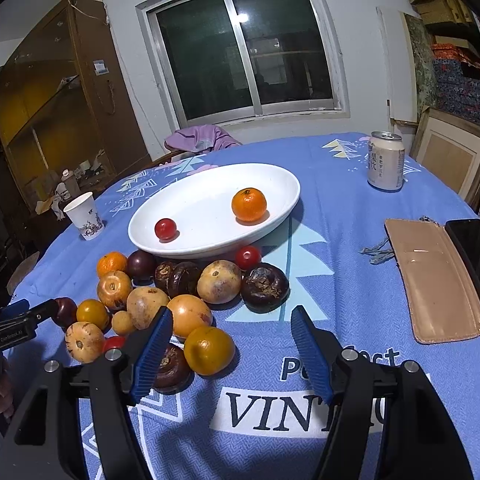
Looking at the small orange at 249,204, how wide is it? About 4.4 cm
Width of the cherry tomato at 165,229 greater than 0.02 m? Yes
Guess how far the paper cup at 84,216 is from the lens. About 37.9 cm
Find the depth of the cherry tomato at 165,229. About 29.2 cm
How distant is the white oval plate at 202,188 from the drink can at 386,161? About 32.6 cm
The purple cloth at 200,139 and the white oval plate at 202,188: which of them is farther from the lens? The purple cloth
